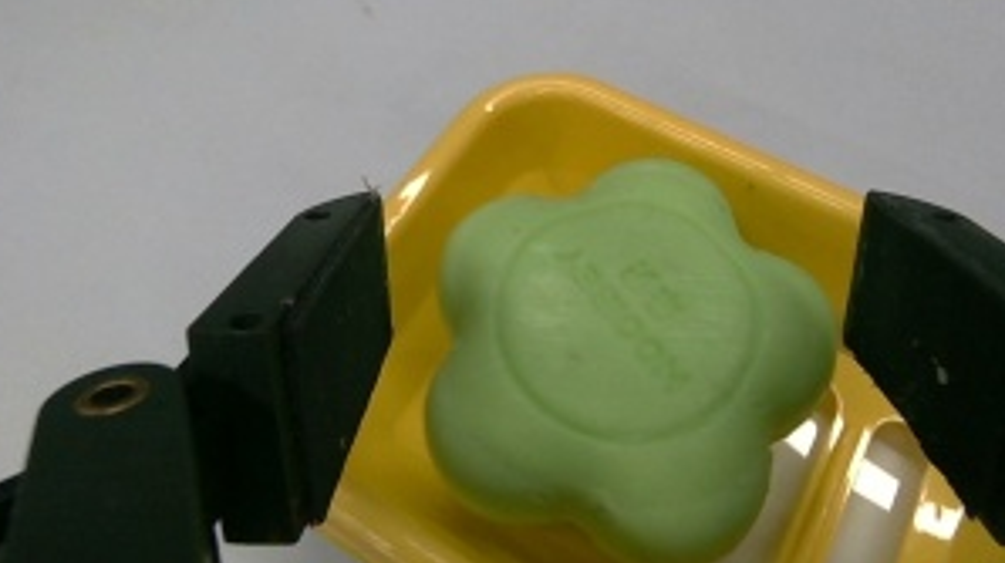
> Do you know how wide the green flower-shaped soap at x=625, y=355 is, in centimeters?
5.7 cm
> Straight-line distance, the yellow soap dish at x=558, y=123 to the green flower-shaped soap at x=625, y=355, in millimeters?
59 mm
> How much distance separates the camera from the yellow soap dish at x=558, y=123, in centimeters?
14.8 cm
